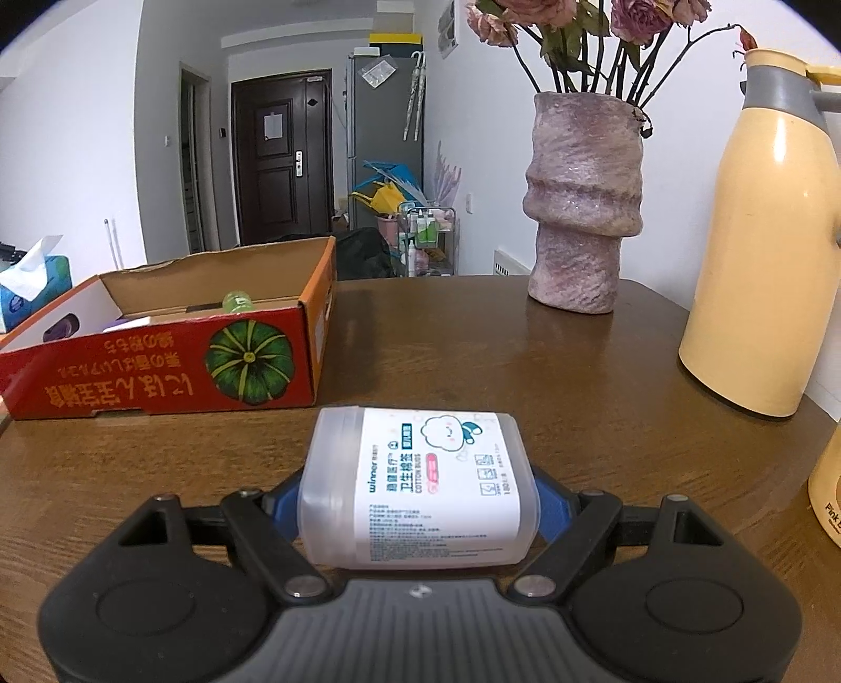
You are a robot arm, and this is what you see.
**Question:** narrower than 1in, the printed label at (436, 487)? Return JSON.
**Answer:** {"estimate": false}

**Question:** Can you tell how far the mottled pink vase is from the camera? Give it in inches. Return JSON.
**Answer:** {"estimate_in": 12.4}

